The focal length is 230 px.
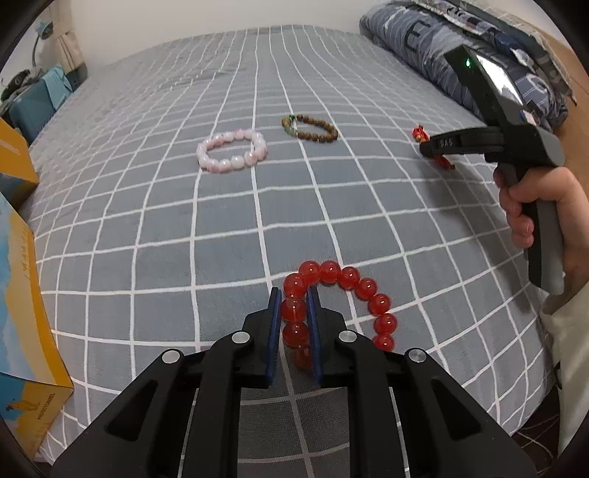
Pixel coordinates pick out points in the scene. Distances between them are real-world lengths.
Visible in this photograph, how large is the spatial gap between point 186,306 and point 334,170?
16.5cm

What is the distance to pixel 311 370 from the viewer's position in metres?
0.110

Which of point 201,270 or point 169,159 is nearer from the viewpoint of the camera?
point 201,270

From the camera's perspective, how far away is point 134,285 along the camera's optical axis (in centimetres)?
13.1

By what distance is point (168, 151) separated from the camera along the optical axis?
0.215 m

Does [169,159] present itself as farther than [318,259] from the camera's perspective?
Yes

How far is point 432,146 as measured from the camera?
168 mm

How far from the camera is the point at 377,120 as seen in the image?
0.896 ft

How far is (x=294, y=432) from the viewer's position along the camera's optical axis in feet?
0.291

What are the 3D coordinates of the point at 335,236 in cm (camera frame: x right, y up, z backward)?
(3.0, 0.4, -16.0)

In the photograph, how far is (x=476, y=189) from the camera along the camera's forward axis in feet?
0.679

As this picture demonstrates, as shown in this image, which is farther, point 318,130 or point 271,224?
point 318,130

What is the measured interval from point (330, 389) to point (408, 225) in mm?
136

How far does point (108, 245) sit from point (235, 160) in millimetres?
136

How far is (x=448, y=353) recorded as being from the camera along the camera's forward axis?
11.4 centimetres

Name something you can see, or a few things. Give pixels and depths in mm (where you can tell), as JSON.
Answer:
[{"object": "brown wooden bead bracelet", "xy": [313, 127]}, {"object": "grey checked bedspread", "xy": [221, 228], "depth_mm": 158}, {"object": "pink bead bracelet", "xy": [232, 151]}, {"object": "red bead bracelet", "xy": [346, 277]}]

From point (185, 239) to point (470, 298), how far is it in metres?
0.226

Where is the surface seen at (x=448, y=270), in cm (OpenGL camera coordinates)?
(12.4, -2.3, -14.9)
